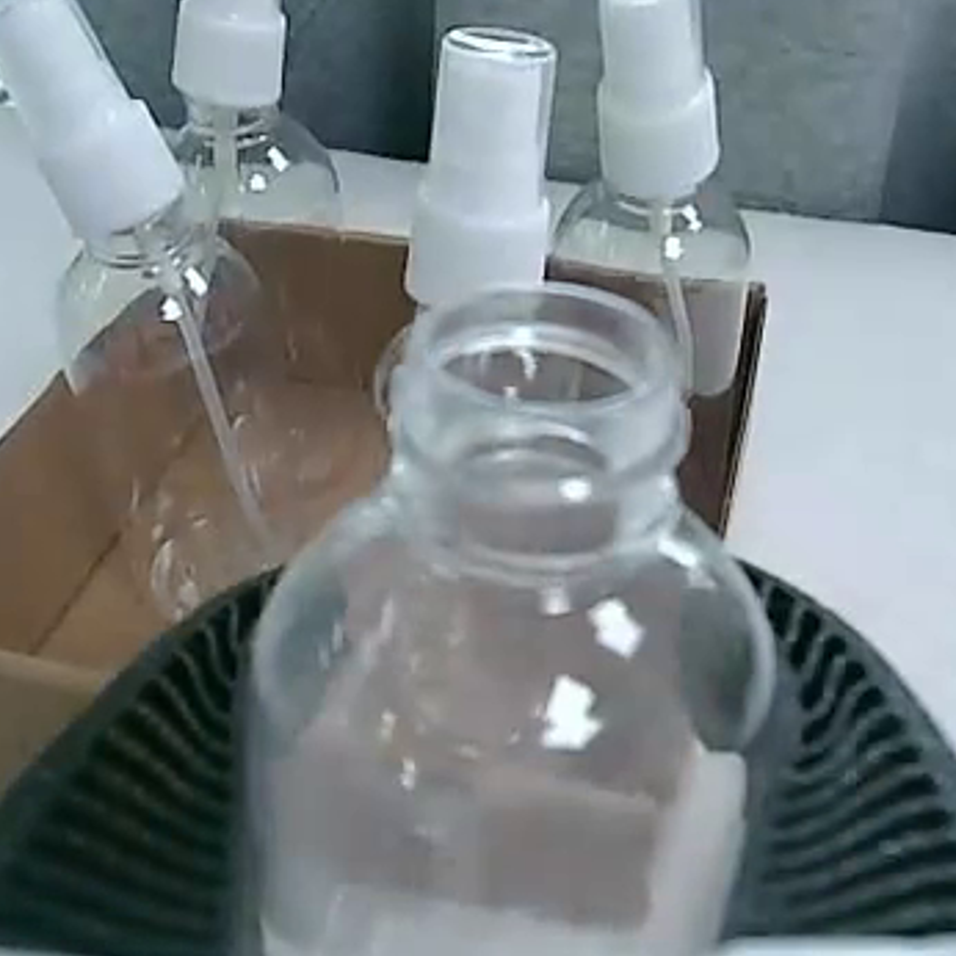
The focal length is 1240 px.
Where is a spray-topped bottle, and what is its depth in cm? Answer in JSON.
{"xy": [167, 343], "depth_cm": 24.1}
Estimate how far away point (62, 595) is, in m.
0.301
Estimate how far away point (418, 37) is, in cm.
46.3
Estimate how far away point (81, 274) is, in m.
0.230
